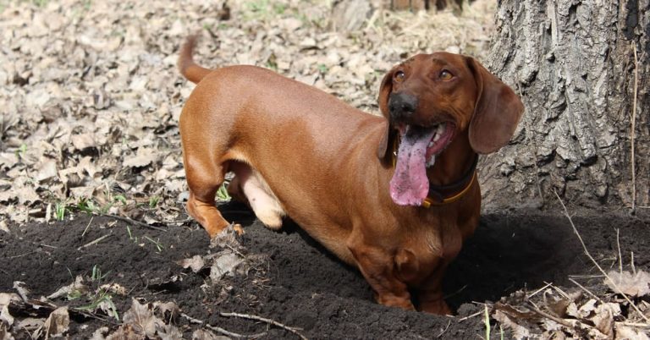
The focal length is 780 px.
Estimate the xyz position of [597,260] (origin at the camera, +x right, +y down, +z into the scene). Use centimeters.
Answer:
(134, 44, 385)

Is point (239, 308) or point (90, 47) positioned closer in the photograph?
point (239, 308)

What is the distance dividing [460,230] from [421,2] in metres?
4.11

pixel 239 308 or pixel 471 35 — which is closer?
pixel 239 308

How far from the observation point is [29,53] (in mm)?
7578

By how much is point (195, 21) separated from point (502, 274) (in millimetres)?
4927

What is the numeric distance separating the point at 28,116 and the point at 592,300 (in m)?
4.60

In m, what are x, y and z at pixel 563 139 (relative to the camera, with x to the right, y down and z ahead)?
(1.27, -0.16, 4.14)

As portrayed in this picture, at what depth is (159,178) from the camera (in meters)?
5.24

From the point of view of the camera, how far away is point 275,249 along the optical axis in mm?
4129

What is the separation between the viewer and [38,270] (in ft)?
12.4

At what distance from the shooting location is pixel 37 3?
9141 mm

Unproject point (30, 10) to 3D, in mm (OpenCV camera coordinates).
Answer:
(-3341, -1807, 8828)

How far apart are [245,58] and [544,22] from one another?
3451 millimetres

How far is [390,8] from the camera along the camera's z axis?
24.3 ft

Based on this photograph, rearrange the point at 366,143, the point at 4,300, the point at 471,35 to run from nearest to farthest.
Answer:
the point at 4,300 → the point at 366,143 → the point at 471,35

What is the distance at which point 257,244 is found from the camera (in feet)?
13.7

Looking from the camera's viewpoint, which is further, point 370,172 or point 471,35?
point 471,35

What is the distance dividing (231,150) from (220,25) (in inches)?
139

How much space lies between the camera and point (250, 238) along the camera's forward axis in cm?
427

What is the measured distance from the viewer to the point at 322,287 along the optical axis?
4.07 m

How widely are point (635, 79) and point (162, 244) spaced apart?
8.45 feet

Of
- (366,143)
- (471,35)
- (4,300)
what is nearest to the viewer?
(4,300)
